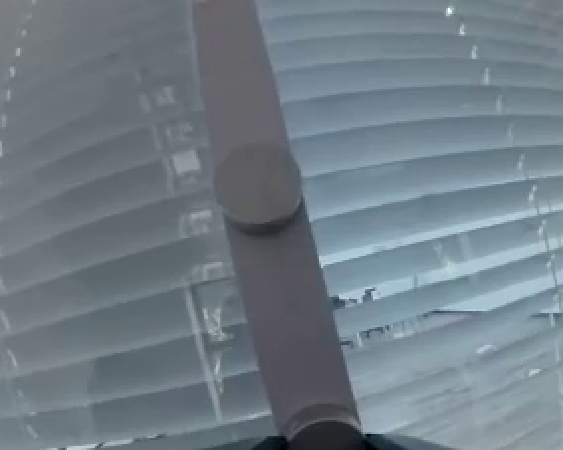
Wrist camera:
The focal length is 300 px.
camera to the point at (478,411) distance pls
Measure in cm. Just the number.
12.0
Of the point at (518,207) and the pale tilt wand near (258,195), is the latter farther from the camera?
no
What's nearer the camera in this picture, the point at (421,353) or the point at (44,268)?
point at (421,353)
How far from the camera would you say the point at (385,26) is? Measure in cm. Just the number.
18.5
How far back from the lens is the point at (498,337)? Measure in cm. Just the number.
12.9
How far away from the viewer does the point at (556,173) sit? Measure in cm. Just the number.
15.3
